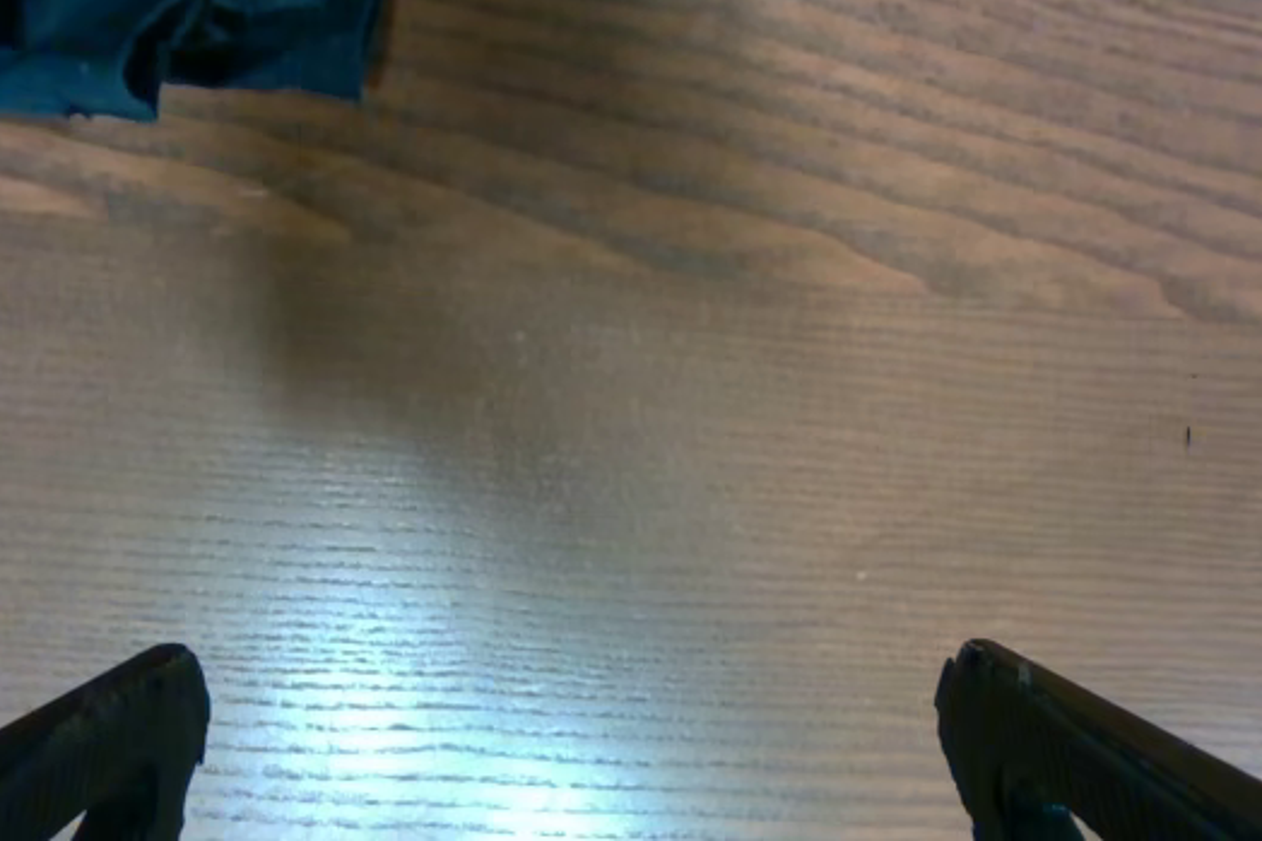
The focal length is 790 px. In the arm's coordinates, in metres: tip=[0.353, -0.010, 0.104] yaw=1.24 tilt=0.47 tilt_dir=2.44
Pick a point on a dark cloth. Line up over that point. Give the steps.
Dark cloth: at (32, 44)
Spot straight below the gripper: (493, 524)
Error right in the picture ≈ -0.081 m
Error up in the picture ≈ 0.092 m
Picture right, in the arm's axes = (cos(yaw), sin(yaw)) = (cos(1.24), sin(1.24)) = (0.325, 0.946)
Picture up, in the arm's axes = (-sin(yaw), cos(yaw)) = (-0.946, 0.325)
Move = error right × picture right + error up × picture up = -0.081 × (0.325, 0.946) + 0.092 × (-0.946, 0.325) = (-0.113, -0.047) m
Goal = tip + move = (0.353, -0.010) + (-0.113, -0.047) = (0.240, -0.057) m
Distance to move = √((-0.113)² + (-0.047)²) = 0.122 m
Lined up to begin with (within 0.02 m)? 0.122 ≥ 0.02, so no
